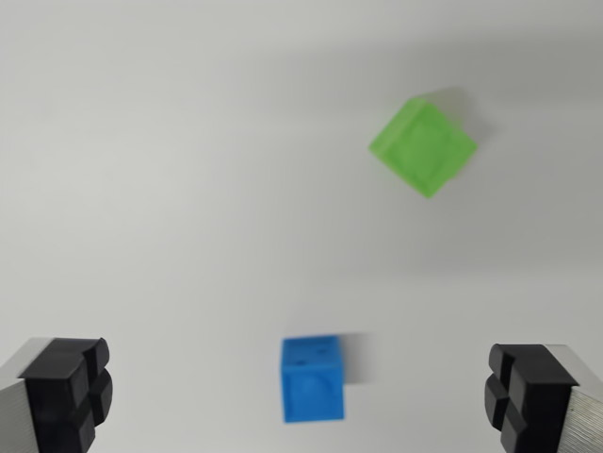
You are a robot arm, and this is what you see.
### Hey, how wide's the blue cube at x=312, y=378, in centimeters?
5.3 cm

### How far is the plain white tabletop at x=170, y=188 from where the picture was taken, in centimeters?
41.4 cm

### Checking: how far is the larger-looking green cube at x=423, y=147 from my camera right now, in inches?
14.2 in

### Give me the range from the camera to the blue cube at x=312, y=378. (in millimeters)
408 mm

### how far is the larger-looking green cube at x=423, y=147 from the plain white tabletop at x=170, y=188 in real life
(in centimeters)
21.5 cm

